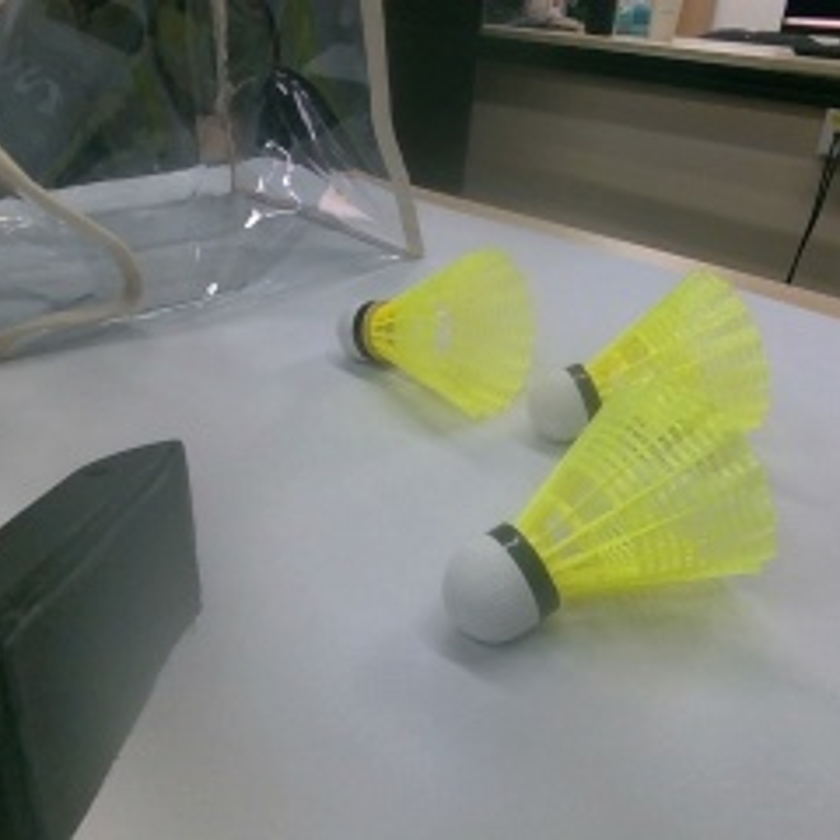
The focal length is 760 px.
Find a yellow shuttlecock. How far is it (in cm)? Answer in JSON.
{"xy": [453, 330], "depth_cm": 30.6}
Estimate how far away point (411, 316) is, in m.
0.302
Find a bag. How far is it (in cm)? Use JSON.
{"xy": [75, 89], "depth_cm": 29.5}
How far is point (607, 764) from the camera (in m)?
0.167
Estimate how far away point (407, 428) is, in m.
0.290
